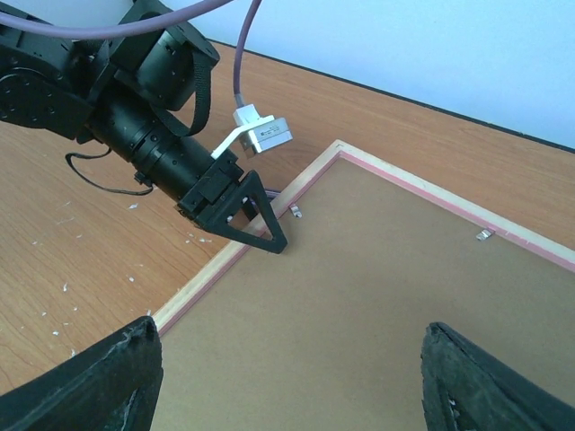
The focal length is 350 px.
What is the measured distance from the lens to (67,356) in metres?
0.33

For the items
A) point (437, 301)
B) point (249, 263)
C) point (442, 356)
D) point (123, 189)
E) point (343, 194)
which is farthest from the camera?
point (123, 189)

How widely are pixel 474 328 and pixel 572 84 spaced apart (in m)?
0.33

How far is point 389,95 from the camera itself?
58.6 cm

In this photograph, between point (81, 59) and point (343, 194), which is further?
point (343, 194)

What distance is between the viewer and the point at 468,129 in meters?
0.49

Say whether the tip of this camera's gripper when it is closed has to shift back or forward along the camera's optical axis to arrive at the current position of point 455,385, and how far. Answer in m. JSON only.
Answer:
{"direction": "back", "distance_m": 0.020}

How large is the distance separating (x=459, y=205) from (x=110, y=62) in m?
0.36

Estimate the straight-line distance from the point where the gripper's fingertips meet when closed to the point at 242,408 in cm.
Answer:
21.7

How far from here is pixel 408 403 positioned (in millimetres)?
268

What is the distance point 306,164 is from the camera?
1.535 ft

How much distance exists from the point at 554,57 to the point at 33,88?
1.742 feet

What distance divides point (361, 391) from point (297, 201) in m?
0.21

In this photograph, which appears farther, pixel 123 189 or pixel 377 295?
pixel 123 189

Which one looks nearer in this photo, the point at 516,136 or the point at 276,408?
the point at 276,408

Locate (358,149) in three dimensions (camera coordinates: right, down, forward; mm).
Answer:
(91, -82, 447)

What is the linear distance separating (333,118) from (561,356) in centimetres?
38.9

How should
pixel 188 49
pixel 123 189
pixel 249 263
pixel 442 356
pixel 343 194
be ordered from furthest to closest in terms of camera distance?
1. pixel 123 189
2. pixel 343 194
3. pixel 249 263
4. pixel 188 49
5. pixel 442 356

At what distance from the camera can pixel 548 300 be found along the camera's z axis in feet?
1.05

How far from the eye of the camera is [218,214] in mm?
297

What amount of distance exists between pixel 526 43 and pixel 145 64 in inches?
17.19

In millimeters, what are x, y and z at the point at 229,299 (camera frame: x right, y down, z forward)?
(-55, 81, 334)

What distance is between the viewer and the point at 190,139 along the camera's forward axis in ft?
1.02

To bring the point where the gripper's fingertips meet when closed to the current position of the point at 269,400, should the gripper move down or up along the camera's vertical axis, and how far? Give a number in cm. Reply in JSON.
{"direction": "down", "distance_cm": 11.5}

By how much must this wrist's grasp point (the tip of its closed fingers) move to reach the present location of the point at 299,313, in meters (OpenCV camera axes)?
(0.010, 0.058, 0.225)

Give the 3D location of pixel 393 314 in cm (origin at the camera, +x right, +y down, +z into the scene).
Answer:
(9.6, 9.1, 31.5)

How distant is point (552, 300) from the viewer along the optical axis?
0.32m
